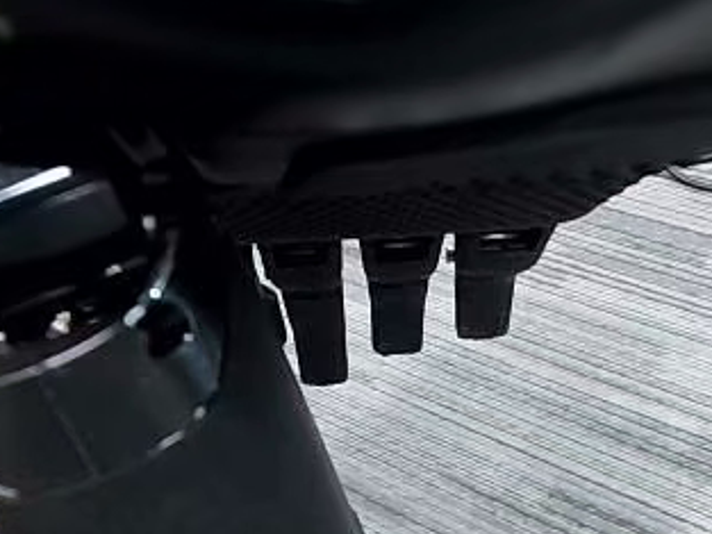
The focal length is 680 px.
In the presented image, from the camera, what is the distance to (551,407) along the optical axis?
58.3cm

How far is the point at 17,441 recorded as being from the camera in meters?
0.052

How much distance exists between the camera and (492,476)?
55.9 centimetres

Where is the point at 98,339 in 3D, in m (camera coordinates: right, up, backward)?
(-0.020, -0.005, -0.052)

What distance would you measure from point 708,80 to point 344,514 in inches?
1.95

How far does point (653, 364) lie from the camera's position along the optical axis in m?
0.587

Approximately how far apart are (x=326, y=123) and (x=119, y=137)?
16mm

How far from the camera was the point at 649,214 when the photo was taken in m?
0.666

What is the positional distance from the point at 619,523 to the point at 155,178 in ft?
1.811

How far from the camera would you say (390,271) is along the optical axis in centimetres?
13.9

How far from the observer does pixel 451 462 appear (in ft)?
1.877

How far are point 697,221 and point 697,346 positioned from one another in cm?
12.4

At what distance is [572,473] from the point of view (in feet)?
1.798

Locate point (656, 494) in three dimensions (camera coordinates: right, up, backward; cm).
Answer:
(23.5, -17.7, -52.6)

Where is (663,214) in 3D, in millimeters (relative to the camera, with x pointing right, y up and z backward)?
(278, 43, -663)

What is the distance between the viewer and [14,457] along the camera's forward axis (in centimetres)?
5.2

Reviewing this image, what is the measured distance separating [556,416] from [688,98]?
0.561m
